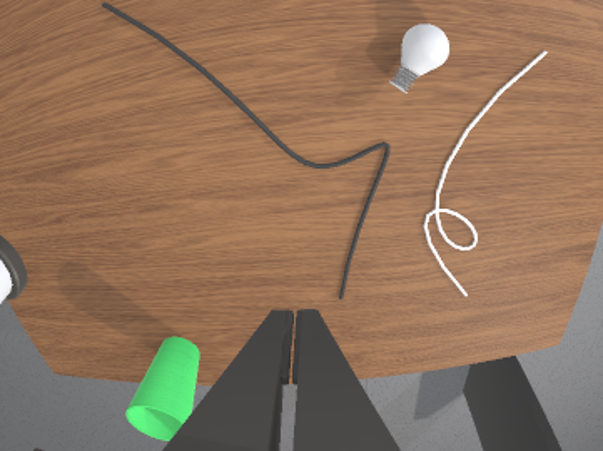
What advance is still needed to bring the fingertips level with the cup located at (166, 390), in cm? 10.9 cm
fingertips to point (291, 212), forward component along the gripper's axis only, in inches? 7.7 in
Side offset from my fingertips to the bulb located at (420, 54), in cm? right 7.7 cm
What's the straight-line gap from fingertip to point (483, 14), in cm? 26.7 cm
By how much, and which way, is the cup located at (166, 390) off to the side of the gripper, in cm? left 14.4 cm
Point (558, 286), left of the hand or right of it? right
